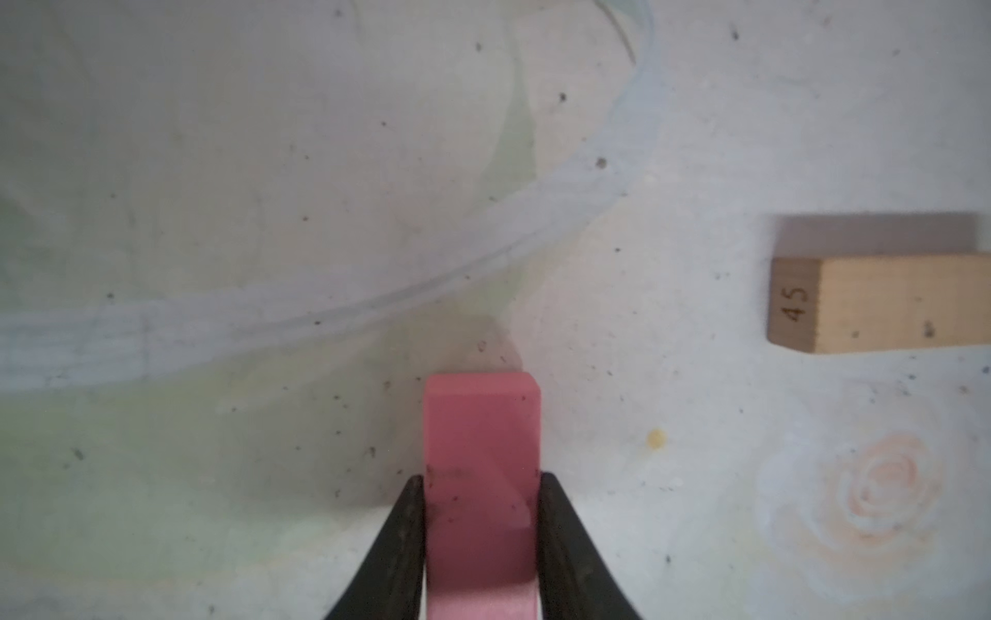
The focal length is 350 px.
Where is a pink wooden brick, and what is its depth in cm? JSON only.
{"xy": [480, 409], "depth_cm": 8.2}
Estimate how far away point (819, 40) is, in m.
0.100
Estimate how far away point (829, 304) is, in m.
0.093
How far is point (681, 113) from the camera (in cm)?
9.8
